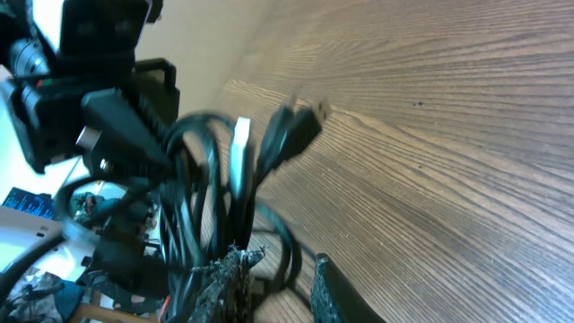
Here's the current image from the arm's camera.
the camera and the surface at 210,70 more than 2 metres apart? no
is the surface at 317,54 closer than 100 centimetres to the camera yes
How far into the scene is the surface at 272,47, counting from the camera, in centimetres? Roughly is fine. It's about 80 centimetres away.
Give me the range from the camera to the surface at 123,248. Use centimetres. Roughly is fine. Looks like 43 centimetres.
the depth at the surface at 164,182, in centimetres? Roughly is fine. The surface at 164,182 sits about 17 centimetres away.
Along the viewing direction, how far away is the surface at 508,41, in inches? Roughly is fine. That's 11 inches.
